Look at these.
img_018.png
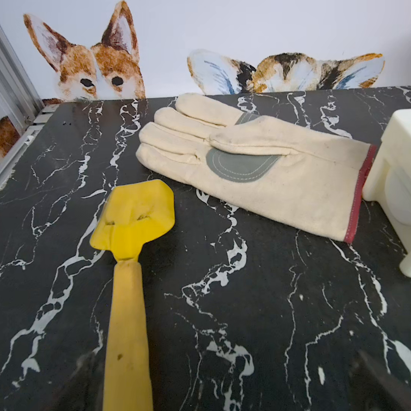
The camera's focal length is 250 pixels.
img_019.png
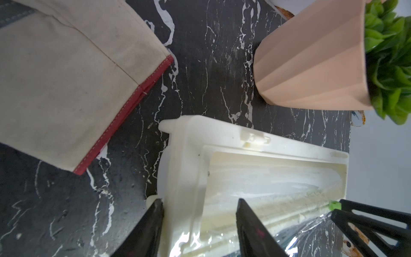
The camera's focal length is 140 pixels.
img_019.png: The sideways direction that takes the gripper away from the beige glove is right.
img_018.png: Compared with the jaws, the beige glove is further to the right in the image.
